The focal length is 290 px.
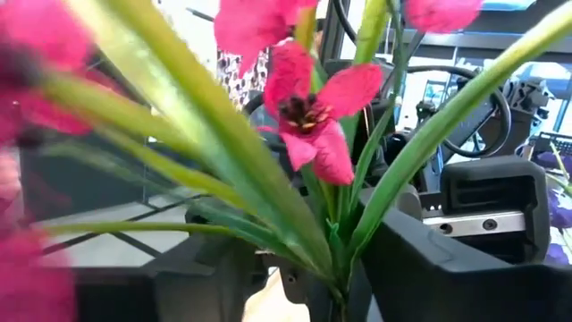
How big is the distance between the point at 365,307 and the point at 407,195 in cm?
6.1

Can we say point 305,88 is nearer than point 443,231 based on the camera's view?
Yes

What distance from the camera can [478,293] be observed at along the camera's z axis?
0.05 metres

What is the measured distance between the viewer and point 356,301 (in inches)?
3.93

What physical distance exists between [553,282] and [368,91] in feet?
0.19

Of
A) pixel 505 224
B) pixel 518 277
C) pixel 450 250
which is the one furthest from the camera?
pixel 505 224

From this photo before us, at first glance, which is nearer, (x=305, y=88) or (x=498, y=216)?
(x=305, y=88)

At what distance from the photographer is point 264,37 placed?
82 millimetres

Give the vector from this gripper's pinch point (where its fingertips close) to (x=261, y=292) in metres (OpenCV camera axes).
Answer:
(-0.050, 0.218, 0.402)

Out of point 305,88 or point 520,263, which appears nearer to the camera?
point 305,88

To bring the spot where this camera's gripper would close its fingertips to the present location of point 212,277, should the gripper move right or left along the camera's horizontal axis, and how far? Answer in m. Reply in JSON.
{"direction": "left", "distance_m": 0.025}

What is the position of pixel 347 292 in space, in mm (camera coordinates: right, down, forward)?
(20, 43, 93)

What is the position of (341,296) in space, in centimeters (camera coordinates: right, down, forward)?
(1.9, 4.4, 9.3)

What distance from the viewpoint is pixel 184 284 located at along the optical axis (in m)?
0.05

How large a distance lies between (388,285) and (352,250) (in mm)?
21

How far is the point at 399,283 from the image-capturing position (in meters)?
0.07

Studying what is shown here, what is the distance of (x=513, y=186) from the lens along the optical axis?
0.476 ft

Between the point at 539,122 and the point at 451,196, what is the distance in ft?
1.33

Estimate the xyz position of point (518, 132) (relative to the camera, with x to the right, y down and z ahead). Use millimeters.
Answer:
(342, -37, 419)

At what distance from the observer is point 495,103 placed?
0.37 metres

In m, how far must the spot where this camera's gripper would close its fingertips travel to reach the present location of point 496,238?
0.11

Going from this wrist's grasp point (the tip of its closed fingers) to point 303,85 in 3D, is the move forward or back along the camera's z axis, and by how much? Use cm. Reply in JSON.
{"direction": "back", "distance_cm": 2.9}

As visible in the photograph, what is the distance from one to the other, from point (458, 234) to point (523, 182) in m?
0.04

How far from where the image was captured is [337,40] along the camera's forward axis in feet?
1.87

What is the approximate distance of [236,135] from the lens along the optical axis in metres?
0.07

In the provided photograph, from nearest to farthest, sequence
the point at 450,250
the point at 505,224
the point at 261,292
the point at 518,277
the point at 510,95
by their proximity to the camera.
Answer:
the point at 518,277
the point at 450,250
the point at 505,224
the point at 510,95
the point at 261,292

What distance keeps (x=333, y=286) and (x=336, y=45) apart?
0.56 m
